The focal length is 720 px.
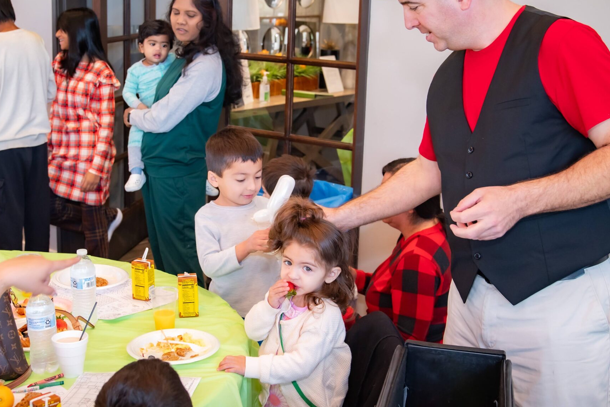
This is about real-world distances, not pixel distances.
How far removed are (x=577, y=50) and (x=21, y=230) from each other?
304 cm

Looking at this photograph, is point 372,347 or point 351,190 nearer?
point 372,347

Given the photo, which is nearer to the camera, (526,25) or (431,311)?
(526,25)

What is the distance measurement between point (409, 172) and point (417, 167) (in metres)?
0.03

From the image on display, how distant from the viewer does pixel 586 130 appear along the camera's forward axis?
1573 millimetres

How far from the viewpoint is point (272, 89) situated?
3.58m

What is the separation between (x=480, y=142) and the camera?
1717 mm

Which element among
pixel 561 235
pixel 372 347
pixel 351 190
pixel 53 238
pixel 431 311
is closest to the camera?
pixel 561 235

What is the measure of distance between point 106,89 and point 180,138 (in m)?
0.67

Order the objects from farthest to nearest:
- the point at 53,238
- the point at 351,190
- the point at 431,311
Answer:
the point at 53,238 > the point at 351,190 > the point at 431,311

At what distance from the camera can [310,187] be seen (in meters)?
2.70

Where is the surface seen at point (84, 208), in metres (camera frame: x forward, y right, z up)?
(3.77, -1.16, -0.03)

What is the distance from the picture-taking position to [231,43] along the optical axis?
3.23 m

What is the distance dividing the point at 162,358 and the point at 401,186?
80 centimetres

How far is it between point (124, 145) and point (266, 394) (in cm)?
297

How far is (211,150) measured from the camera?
247 cm

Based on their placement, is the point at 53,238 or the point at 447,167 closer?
the point at 447,167

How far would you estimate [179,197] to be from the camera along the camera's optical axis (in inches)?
125

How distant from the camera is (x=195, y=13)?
3109 mm

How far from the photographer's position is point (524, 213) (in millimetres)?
1505

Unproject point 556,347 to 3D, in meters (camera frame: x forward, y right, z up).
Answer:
(1.67, 0.56, -0.32)

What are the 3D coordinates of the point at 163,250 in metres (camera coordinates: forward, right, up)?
(3.22, -0.63, -0.21)

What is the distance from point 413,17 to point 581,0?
118 cm
